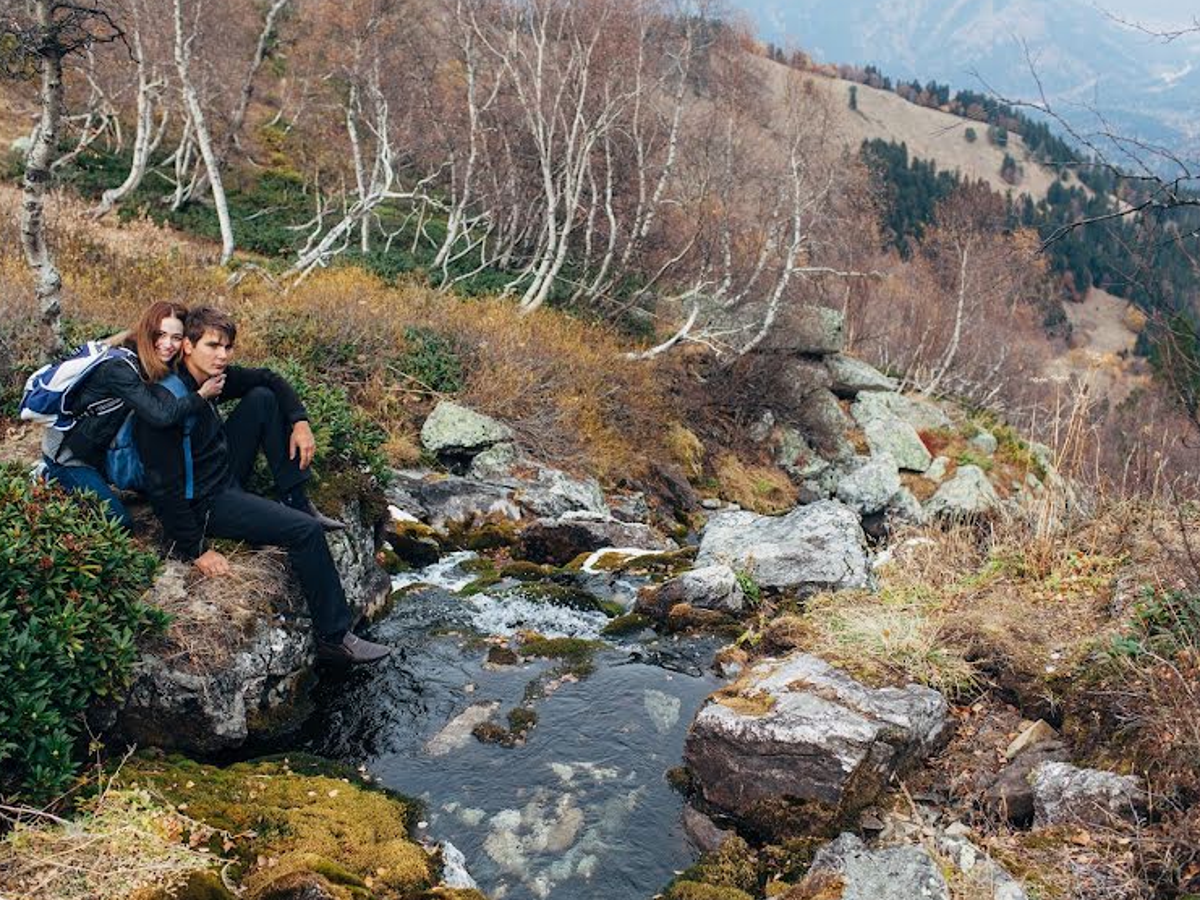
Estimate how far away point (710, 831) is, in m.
4.816
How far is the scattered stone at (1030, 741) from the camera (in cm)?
517.2
